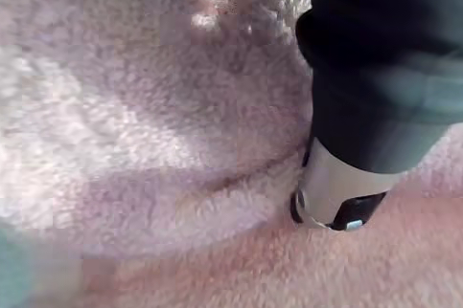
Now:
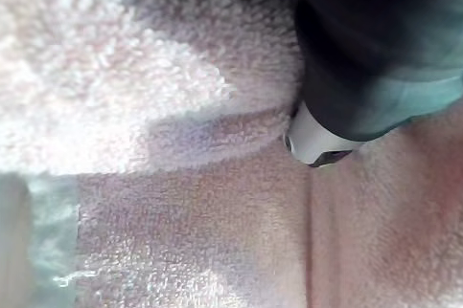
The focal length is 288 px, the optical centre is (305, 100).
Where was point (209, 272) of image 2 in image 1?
out of view
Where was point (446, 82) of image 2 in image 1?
moved
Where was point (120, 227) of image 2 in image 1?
out of view
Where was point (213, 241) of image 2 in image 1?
out of view
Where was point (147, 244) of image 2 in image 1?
out of view
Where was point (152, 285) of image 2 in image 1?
out of view
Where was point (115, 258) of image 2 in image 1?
out of view
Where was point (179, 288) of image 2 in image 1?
out of view
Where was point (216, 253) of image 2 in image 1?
out of view
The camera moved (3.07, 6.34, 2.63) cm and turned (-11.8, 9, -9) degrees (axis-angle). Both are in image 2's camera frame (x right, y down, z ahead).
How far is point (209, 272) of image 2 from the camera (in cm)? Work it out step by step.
Same point in image 1: out of view, so can't triangulate
Estimated depth ≈ 10.8 cm
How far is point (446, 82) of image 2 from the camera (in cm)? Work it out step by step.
Same point in image 1: it moved, so can't triangulate
Estimated depth ≈ 7.6 cm
